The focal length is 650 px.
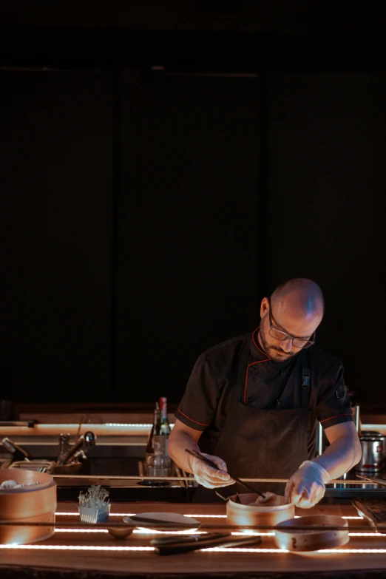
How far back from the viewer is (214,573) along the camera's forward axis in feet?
6.12

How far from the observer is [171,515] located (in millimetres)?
2324

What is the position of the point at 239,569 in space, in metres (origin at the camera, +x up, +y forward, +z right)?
(-0.81, 1.89, 0.13)

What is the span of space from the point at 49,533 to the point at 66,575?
12.8 inches

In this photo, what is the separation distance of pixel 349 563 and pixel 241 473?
1.17 m

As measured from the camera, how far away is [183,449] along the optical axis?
9.53ft

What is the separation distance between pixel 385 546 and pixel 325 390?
3.45 feet

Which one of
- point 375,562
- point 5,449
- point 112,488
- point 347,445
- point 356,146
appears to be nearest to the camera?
point 375,562

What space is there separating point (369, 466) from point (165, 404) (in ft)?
4.26

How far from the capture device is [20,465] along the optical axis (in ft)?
12.9

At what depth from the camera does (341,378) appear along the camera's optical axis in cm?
313

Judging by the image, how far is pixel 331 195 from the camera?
5613 mm

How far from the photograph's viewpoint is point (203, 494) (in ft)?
11.3

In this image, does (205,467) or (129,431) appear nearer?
(205,467)

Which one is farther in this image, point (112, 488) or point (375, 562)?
point (112, 488)

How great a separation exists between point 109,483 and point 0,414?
4.35ft

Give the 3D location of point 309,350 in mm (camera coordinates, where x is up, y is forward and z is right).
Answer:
(-300, 3197, 570)

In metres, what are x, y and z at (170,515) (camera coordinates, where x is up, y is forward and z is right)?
(-0.80, 2.32, -0.08)

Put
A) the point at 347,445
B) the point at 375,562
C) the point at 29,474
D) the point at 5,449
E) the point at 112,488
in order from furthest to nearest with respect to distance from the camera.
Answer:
the point at 5,449 → the point at 112,488 → the point at 347,445 → the point at 29,474 → the point at 375,562

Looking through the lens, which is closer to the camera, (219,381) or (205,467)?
(205,467)

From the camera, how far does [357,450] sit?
288 cm

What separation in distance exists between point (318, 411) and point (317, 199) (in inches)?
114

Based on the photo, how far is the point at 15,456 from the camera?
13.6ft
